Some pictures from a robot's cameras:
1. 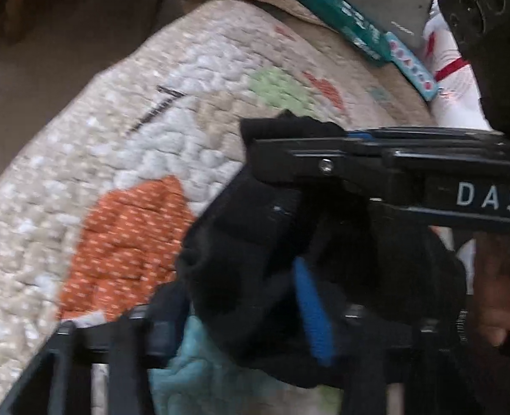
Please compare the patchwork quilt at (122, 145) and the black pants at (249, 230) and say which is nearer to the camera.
black pants
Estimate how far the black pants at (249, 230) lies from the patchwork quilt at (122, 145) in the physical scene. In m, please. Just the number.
0.101
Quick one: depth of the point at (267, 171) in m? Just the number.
0.109
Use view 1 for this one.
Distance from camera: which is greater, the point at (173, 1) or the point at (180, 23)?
point at (173, 1)
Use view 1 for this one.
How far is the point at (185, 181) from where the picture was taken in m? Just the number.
0.155
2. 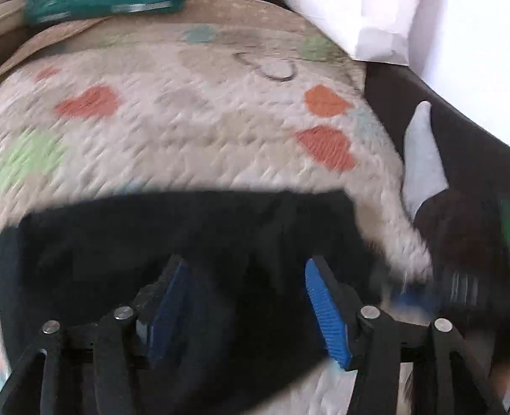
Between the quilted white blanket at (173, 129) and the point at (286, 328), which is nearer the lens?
point at (286, 328)
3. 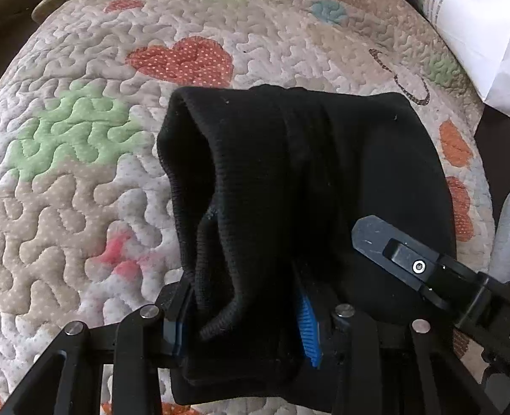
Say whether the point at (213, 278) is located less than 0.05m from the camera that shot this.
no
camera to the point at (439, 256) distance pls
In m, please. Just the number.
0.082
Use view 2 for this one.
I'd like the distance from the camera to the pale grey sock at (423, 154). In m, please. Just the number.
0.349
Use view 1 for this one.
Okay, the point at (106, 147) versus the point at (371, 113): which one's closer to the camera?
point at (106, 147)
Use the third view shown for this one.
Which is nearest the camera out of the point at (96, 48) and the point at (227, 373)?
point at (227, 373)
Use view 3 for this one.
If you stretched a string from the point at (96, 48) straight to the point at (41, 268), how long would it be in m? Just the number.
0.185
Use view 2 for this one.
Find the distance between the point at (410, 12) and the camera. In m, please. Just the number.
0.335
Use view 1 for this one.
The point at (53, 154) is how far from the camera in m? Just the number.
0.133
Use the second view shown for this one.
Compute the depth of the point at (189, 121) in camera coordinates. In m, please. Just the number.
0.293
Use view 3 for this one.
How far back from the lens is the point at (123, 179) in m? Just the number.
0.144
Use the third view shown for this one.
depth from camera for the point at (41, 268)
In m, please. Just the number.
0.109
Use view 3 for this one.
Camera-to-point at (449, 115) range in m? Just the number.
0.307
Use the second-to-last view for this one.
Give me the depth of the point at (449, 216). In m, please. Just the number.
0.289
